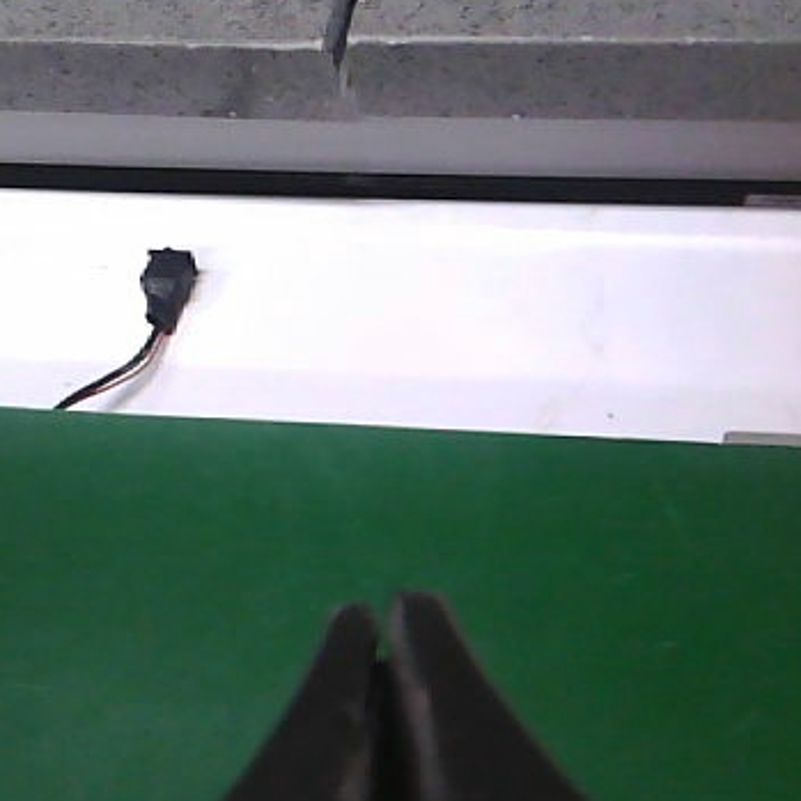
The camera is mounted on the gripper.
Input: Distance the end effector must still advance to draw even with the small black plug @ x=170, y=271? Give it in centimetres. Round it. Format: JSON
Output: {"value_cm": 39}
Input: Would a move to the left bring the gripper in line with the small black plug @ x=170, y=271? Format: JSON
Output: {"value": true}
